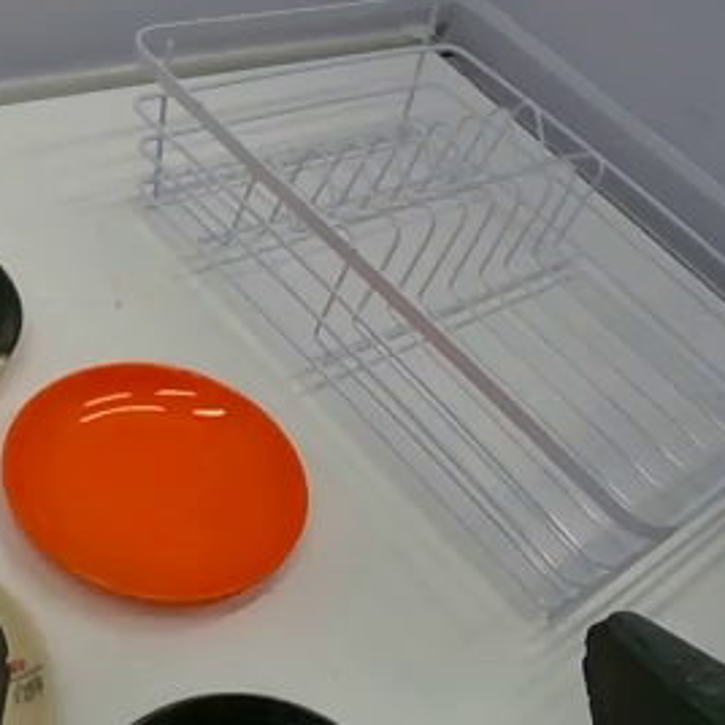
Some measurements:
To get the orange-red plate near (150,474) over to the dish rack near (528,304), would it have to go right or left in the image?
Right.
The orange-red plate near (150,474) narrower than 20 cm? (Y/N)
Y.
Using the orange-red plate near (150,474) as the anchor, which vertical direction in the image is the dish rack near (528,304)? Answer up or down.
Up.
